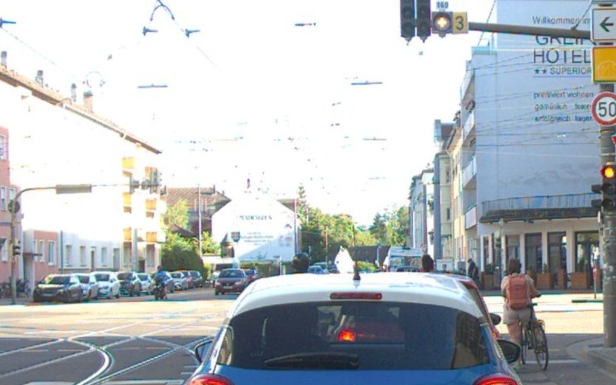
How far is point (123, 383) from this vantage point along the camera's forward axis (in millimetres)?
17331

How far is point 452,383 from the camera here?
5606mm

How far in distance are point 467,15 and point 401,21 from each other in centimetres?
124

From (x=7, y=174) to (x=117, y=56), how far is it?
84.8 feet

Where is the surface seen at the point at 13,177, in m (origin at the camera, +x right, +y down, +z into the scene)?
(-16.82, -0.77, 77.76)

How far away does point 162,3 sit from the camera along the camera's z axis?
792 inches

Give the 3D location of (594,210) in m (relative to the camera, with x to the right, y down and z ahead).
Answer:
(16.40, 0.95, 72.86)

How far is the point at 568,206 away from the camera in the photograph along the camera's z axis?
73043 millimetres

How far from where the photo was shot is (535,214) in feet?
222

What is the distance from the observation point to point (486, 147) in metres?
73.7

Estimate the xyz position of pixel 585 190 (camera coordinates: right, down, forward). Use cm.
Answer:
(1591, -20, 7304)

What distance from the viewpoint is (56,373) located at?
19.4m

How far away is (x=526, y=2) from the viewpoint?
73.7 meters

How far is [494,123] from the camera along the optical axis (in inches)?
2902
